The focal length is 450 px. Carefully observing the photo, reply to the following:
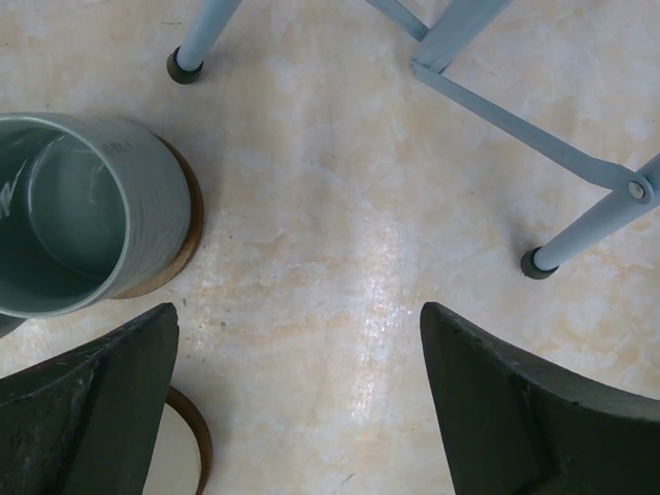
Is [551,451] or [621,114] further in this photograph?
[621,114]

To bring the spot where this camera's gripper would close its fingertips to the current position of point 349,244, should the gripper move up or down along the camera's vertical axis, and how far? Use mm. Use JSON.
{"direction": "up", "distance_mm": 23}

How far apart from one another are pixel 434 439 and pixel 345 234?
0.507 feet

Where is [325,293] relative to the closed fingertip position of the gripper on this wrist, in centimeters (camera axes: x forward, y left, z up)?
(14.4, -0.7, -0.9)

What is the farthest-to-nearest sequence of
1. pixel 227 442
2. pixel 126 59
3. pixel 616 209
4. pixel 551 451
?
pixel 227 442 > pixel 126 59 > pixel 616 209 > pixel 551 451

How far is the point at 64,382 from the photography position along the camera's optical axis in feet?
0.259

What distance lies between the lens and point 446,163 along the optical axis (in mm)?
288

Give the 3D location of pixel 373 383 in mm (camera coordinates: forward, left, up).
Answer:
(301, -29, -91)

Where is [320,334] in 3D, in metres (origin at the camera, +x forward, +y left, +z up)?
(0.296, 0.007, -0.058)

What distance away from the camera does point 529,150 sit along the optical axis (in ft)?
0.949

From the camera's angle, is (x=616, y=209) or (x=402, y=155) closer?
(x=616, y=209)

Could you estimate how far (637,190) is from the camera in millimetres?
146

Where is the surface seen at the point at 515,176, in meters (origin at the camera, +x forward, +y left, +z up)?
(0.291, -0.119, 0.045)

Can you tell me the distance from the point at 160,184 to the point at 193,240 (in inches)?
2.33

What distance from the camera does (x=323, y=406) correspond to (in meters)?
0.301

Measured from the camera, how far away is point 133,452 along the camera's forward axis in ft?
0.349

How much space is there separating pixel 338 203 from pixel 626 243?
192mm

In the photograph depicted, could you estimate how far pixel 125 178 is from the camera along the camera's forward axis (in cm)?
19.0

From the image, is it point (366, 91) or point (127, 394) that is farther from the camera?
point (366, 91)

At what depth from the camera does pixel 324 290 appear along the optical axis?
293mm

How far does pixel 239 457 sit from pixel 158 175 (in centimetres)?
19.9

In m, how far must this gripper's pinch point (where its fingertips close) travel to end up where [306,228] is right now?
0.143

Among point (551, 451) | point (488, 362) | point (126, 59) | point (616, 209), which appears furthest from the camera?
point (126, 59)

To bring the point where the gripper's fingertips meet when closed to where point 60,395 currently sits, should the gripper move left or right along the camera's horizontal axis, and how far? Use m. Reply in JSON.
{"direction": "left", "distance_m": 0.036}

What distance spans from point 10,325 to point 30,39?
0.175 meters

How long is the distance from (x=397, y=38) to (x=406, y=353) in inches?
7.93

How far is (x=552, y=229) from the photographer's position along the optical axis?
296 mm
